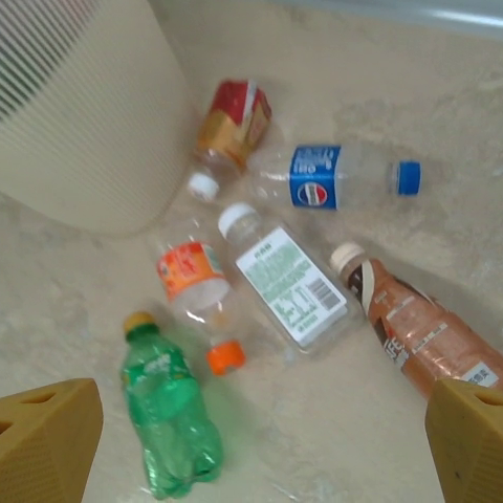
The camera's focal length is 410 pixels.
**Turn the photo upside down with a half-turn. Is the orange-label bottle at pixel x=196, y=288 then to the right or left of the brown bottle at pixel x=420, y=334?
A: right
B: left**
A

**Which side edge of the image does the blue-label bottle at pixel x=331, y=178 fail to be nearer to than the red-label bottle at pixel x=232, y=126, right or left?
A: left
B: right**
A

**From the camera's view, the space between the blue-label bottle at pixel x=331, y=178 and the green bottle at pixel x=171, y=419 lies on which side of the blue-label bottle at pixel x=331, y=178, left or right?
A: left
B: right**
A

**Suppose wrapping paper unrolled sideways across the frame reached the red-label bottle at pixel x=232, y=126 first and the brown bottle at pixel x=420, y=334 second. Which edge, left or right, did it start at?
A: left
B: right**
A

